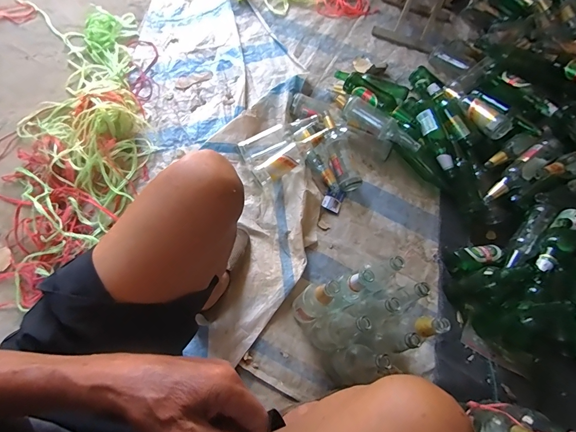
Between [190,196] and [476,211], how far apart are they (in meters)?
0.959

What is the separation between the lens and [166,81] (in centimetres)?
115.9

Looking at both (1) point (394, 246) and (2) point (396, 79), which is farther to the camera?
(2) point (396, 79)

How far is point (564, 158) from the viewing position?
1048mm

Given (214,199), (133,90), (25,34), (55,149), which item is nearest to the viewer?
(214,199)

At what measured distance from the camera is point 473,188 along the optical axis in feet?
3.613

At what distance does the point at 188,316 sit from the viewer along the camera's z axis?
1.524 feet

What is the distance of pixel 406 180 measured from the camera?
3.739 feet

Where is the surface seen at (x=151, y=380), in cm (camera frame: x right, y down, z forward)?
(-10.9, 13.0, 25.2)

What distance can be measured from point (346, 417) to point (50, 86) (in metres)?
1.328

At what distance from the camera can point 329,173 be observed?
1020 millimetres

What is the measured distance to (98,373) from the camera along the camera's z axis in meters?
0.249

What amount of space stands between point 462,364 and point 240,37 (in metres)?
1.359

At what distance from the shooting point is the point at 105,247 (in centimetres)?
36.9

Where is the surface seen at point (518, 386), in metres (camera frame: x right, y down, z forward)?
(0.644, 0.478, 0.962)

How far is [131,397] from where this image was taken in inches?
9.55

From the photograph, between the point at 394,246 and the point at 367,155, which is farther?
the point at 367,155

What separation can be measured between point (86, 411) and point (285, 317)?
0.560 metres

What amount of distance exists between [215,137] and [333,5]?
95.6cm

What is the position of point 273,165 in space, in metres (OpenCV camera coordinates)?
(-0.047, -0.151, 0.970)

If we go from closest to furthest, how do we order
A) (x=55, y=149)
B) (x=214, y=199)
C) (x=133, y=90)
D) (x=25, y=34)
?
1. (x=214, y=199)
2. (x=55, y=149)
3. (x=133, y=90)
4. (x=25, y=34)

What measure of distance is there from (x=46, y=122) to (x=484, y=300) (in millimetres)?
1457

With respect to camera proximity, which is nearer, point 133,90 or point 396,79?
point 133,90
